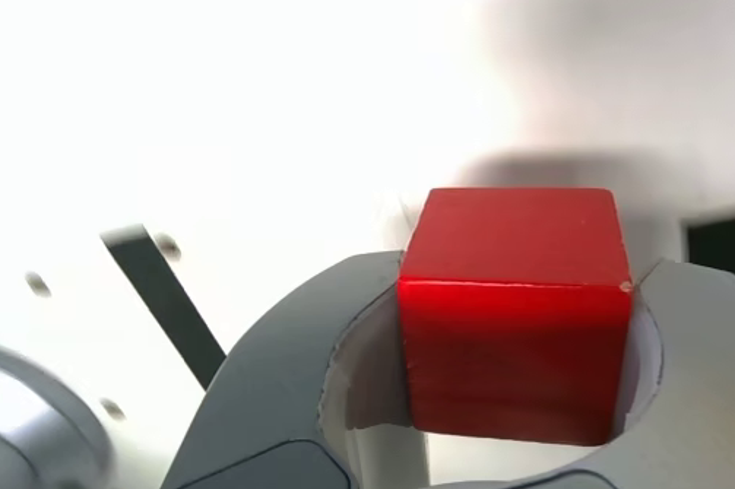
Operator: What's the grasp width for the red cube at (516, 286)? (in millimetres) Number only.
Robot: 38
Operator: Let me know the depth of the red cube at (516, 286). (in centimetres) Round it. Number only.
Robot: 9
